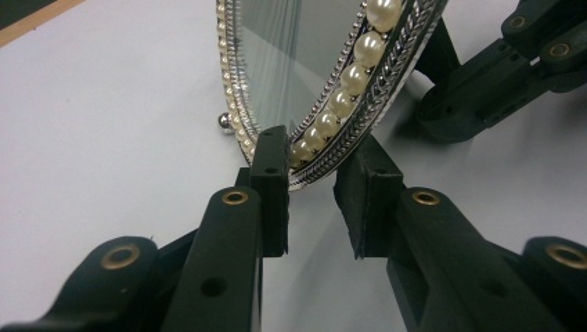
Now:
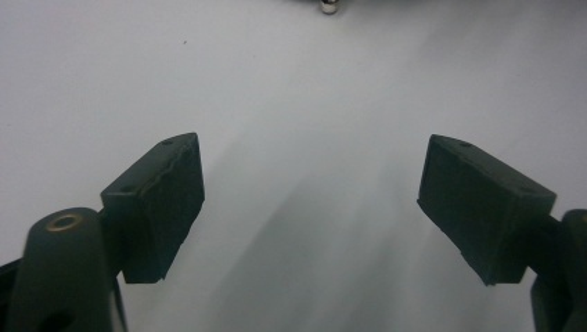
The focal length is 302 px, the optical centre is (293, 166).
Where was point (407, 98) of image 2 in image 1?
out of view
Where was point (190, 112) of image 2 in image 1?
out of view
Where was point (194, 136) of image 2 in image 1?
on the gripper
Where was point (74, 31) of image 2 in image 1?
[13, 212]
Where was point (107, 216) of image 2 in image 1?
on the gripper
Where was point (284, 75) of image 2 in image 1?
[289, 305]
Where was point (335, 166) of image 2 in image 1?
out of view
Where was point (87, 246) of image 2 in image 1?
on the gripper
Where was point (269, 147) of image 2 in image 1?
out of view
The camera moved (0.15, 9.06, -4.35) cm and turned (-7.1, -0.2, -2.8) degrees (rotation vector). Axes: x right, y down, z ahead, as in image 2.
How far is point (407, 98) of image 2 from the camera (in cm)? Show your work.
In image 1: out of view, so can't triangulate
Estimated depth ~ 15.2 cm
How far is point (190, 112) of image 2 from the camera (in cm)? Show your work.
In image 1: out of view, so can't triangulate
Estimated depth ~ 16.0 cm
